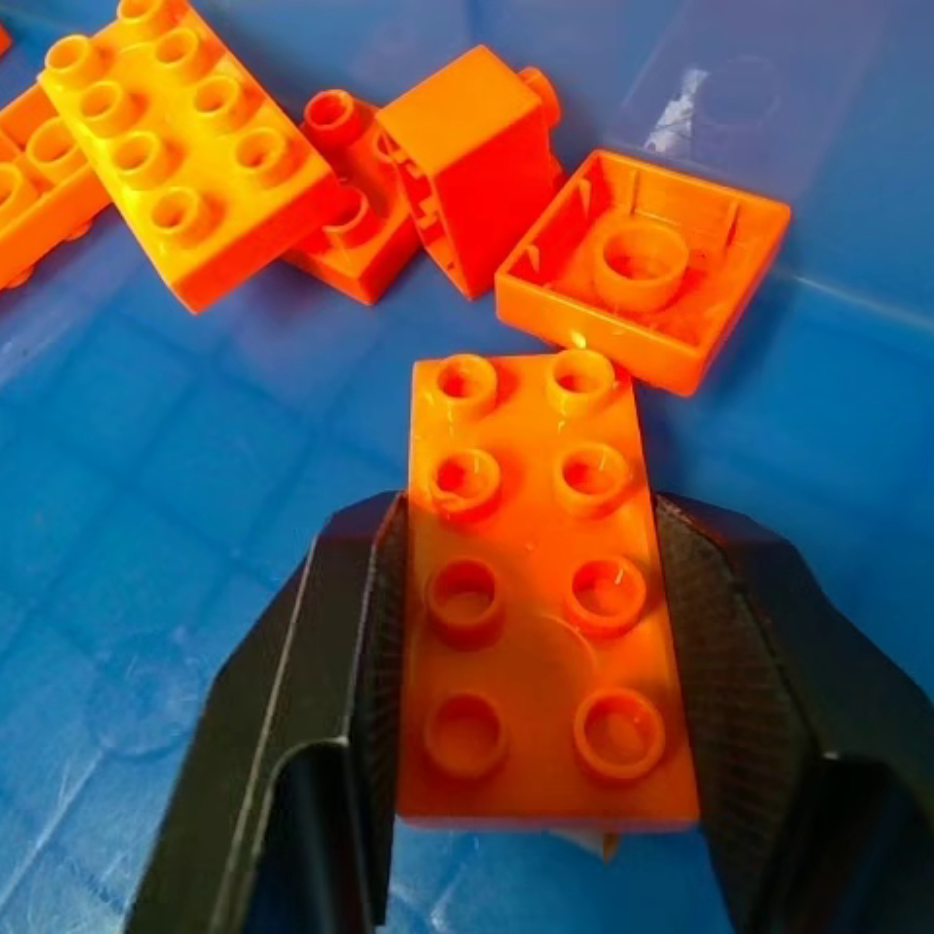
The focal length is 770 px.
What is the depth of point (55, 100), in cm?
13.7
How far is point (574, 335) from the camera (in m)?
0.11
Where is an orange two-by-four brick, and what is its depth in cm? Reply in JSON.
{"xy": [536, 604], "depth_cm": 9.2}
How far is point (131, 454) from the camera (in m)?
0.13
